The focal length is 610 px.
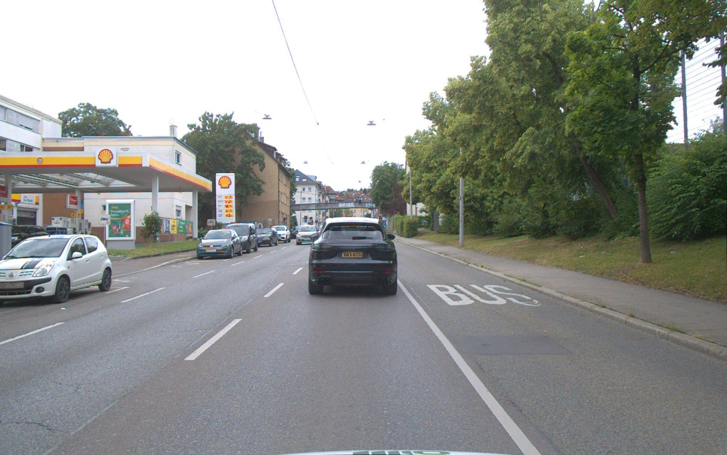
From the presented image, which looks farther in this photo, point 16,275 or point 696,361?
point 16,275

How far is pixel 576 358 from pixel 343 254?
6.16 meters

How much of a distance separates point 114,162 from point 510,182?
75.8 feet

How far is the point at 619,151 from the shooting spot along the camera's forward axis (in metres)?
16.5

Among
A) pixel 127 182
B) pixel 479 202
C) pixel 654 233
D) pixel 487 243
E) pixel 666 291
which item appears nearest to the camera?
pixel 666 291

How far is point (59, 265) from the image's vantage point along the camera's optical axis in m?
13.6

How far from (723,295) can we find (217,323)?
8.93 meters

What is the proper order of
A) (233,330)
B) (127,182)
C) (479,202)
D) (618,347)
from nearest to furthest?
(618,347) < (233,330) < (479,202) < (127,182)

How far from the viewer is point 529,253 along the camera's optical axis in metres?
24.6

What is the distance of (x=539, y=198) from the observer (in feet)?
88.1

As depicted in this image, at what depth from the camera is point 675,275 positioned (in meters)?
13.7

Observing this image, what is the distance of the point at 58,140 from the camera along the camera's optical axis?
61468 millimetres

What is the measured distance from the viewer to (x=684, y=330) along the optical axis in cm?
835

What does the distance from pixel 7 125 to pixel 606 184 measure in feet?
172

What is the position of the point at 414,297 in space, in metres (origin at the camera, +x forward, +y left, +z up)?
(13.05, -0.96, -1.50)

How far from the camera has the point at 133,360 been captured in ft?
23.5

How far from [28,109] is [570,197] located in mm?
53217

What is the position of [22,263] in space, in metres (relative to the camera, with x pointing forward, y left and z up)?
(13.40, 7.61, -0.82)

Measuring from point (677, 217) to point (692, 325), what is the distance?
405 inches

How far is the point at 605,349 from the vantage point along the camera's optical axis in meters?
7.62

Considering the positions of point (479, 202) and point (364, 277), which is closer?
point (364, 277)

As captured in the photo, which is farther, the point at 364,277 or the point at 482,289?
the point at 482,289

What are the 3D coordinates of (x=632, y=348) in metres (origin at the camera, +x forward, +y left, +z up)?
(7.77, -3.34, -1.51)
